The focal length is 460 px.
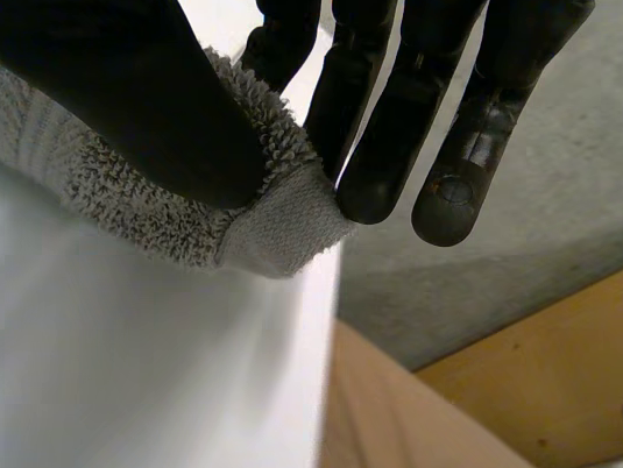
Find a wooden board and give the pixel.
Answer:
(558, 364)

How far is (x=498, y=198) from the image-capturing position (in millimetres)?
764

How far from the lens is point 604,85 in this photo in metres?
0.625

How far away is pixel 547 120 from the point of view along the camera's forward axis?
670 mm

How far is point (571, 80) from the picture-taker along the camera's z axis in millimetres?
631

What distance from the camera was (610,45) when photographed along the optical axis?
0.594 metres

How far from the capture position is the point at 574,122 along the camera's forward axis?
26.13 inches

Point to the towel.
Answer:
[268,232]

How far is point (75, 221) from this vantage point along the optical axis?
0.165m

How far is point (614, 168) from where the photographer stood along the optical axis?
2.271 ft

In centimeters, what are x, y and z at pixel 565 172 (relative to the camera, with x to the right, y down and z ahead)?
(39.1, -9.4, 71.3)

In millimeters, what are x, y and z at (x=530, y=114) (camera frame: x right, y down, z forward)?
(317, -173, 670)
